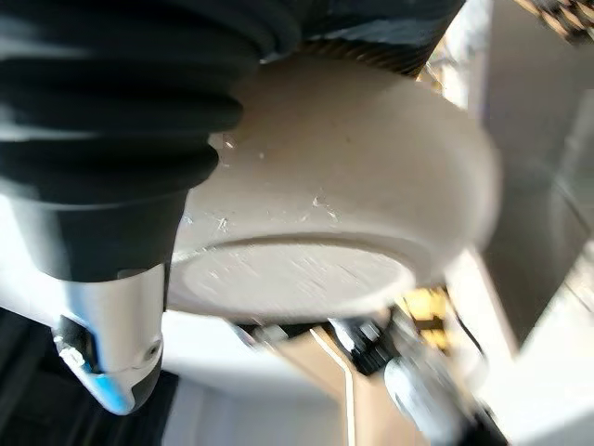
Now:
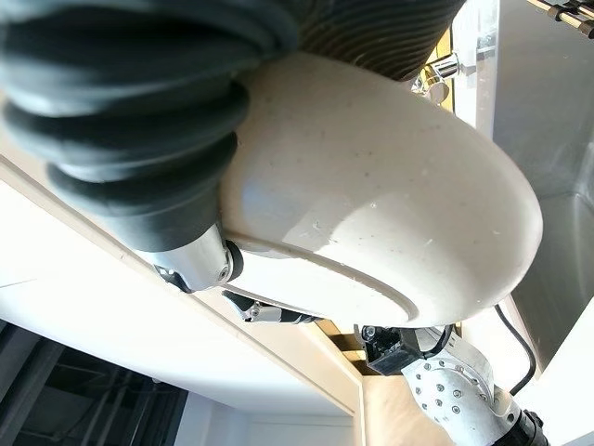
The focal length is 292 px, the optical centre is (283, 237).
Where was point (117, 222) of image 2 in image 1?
moved
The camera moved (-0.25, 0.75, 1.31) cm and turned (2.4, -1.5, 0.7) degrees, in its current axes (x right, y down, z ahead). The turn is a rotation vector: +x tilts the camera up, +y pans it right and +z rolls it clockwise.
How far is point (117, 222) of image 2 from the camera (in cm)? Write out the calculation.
Match in image 1: it moved, so can't triangulate
Depth ≈ 7.6 cm
